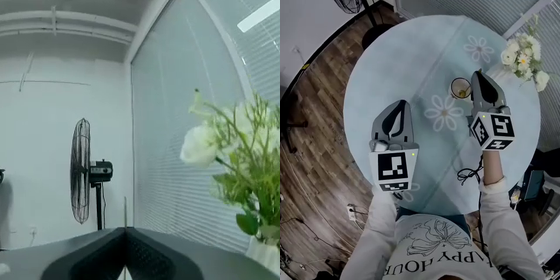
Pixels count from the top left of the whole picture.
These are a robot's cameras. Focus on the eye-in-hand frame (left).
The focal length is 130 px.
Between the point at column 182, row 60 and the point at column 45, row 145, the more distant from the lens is the point at column 45, row 145.
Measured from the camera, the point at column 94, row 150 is 1.43 m away.
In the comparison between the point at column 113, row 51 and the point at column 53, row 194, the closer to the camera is the point at column 53, row 194.
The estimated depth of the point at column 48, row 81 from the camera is 1.42 m.
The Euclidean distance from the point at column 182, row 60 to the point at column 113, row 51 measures 1.60 m.
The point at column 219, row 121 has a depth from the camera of 0.10 m.
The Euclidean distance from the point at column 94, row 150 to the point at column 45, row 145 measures 0.55 m.
